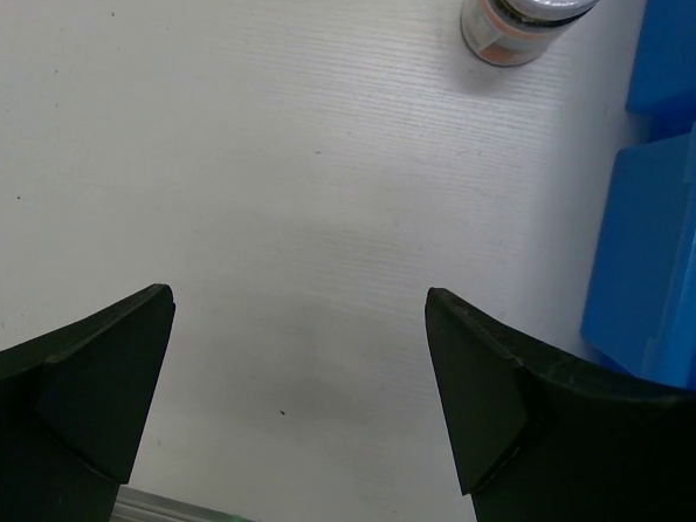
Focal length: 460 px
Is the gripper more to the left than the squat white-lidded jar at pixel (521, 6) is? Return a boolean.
true
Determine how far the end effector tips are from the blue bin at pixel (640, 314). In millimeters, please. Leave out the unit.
200
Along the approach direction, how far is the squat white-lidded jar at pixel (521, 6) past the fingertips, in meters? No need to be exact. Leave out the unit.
0.15
